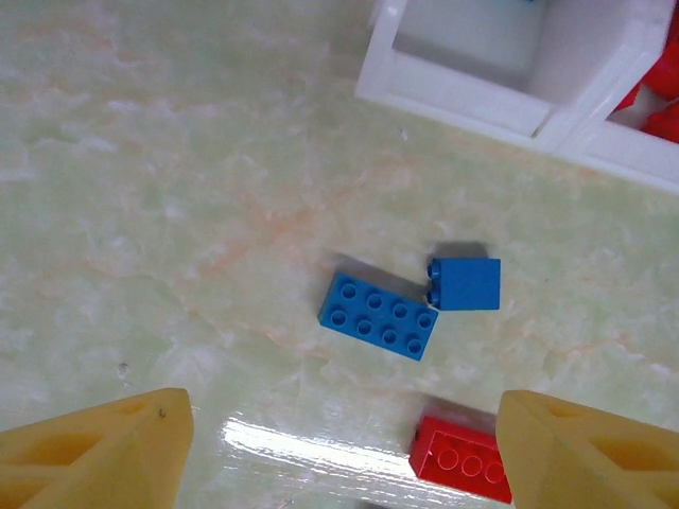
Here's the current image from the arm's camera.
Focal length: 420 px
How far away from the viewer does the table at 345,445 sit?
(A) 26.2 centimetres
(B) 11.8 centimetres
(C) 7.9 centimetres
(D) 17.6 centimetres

A

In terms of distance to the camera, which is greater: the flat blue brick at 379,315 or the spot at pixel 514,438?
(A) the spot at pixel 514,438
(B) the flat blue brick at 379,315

B

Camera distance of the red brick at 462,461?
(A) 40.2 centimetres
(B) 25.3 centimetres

B

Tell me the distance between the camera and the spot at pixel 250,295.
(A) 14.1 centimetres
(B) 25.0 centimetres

B

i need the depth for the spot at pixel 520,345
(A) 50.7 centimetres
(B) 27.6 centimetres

B

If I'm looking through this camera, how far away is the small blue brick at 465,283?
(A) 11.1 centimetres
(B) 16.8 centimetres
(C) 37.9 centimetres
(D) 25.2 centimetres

D

